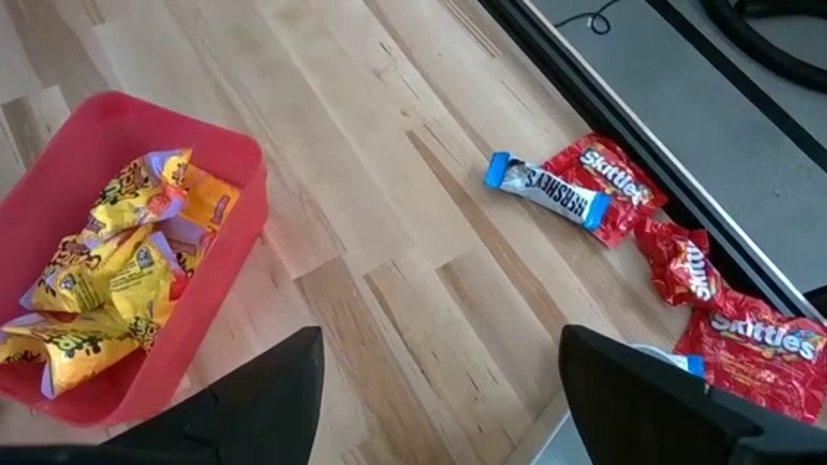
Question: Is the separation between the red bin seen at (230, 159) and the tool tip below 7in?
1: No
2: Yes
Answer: 1

